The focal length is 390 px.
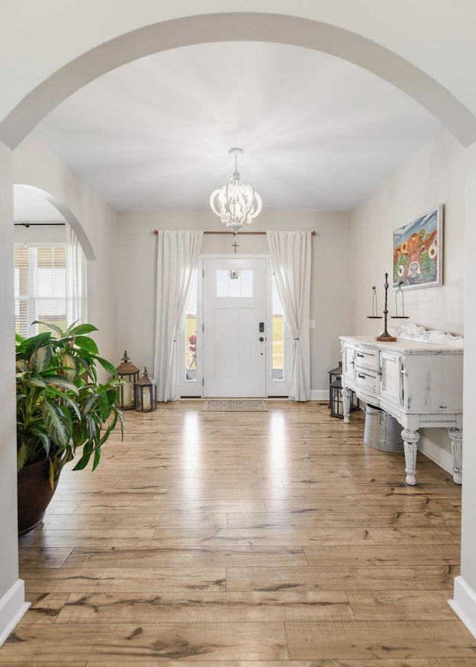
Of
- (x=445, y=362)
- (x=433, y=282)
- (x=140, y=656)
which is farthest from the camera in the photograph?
(x=433, y=282)

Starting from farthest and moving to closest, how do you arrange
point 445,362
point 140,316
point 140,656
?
point 140,316 > point 445,362 > point 140,656

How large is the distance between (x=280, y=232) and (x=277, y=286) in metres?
0.74

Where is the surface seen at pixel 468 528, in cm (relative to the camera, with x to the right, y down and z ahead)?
(93, 78, 155)

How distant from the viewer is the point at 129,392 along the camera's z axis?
494 centimetres

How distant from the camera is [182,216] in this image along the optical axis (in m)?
5.33

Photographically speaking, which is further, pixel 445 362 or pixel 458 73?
pixel 445 362

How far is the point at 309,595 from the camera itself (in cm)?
164

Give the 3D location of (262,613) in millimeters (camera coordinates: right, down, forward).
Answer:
(97, 1119, 1548)

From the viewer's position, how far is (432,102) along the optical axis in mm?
1493

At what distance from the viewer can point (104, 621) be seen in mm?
1508

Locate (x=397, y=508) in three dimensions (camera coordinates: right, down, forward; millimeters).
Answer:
(985, 1077, 2385)

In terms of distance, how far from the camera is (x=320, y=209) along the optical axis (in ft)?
17.3

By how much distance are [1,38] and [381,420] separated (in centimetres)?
343

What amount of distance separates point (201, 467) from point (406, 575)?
164 cm

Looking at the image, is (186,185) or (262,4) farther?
(186,185)

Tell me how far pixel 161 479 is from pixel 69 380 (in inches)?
42.7

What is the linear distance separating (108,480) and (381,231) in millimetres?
3676

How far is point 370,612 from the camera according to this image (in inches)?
61.1

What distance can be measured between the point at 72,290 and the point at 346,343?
3102 millimetres

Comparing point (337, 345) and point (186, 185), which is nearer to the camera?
point (186, 185)

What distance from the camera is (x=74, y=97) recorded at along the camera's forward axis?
2.59 metres

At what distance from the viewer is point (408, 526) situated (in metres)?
2.17
